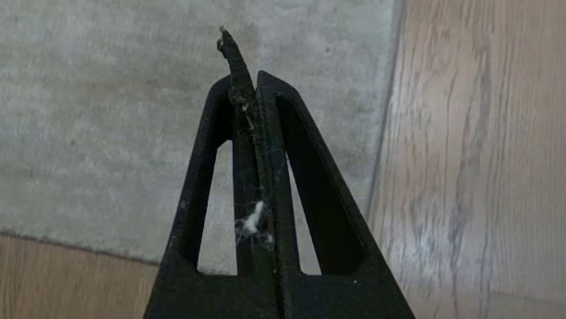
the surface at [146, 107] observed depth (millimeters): 673
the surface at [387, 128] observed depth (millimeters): 718
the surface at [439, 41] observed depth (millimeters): 741
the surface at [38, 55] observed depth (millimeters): 663
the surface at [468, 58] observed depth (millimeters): 744
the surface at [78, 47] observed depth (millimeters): 671
